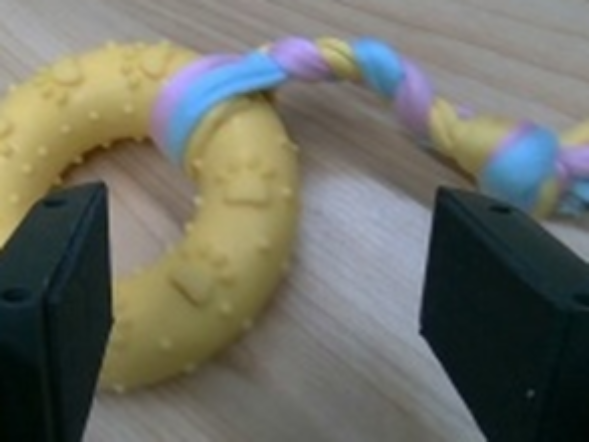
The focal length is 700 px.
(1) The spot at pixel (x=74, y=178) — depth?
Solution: 0.146 m
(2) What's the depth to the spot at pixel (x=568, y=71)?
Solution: 0.152 m
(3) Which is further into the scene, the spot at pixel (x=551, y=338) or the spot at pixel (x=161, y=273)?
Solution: The spot at pixel (x=161, y=273)
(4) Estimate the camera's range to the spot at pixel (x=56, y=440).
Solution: 0.071 m
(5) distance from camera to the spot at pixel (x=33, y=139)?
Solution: 0.133 m
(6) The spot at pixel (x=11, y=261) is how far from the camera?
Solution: 0.075 m
